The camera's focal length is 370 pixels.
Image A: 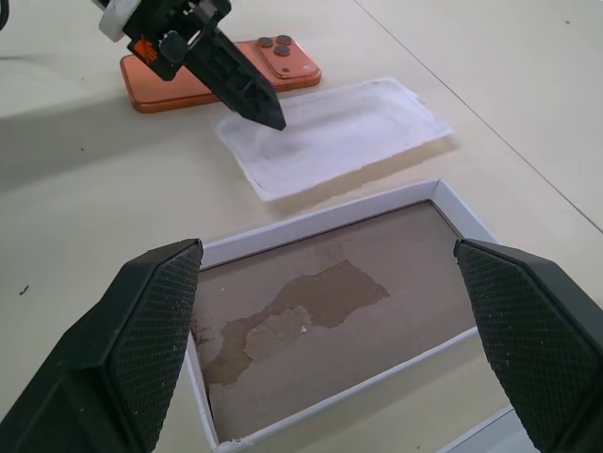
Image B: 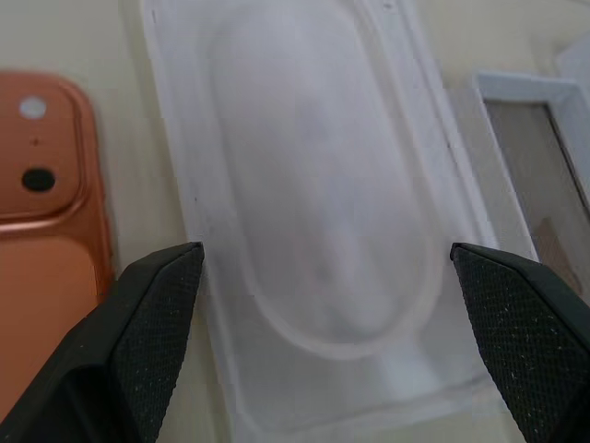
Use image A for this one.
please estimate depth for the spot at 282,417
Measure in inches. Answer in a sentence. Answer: The spot at 282,417 is at a depth of 7 in.
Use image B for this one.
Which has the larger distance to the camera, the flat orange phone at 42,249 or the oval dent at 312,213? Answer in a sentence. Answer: From the camera's viewpoint, the farther of the flat orange phone at 42,249 and the oval dent at 312,213 is the oval dent.
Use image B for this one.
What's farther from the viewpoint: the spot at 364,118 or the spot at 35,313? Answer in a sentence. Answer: For the spot at 364,118 versus the spot at 35,313, the deeper object is the spot at 364,118.
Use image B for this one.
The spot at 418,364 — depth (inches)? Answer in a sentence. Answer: Measured from the camera, the spot at 418,364 is 4 in away.
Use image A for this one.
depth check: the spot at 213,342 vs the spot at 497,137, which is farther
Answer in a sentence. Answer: Comparing the spot at 497,137 and the spot at 213,342, the more distant object is the spot at 497,137.
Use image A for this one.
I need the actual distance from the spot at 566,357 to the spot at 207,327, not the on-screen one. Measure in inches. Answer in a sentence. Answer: The spot at 207,327 lies at a distance from the spot at 566,357 of about 7 in.
